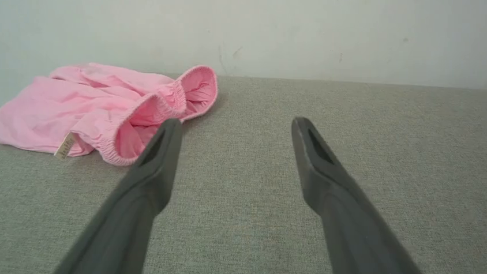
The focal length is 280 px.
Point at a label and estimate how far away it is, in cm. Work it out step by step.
Location: (70, 140)
Opposite edges: (58, 158), (74, 134)
Size in the image = sqrt((74 - 58)^2 + (158 - 134)^2) = 29 px
Actual size: about 2.9 cm
Depth = focal length * actual size / size in the image = 280 * 2.9 / 29 = 28.0 cm
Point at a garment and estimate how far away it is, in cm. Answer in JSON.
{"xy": [101, 114], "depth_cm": 30.6}
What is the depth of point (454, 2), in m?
0.545
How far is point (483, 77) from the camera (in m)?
0.625
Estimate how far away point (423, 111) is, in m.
0.405
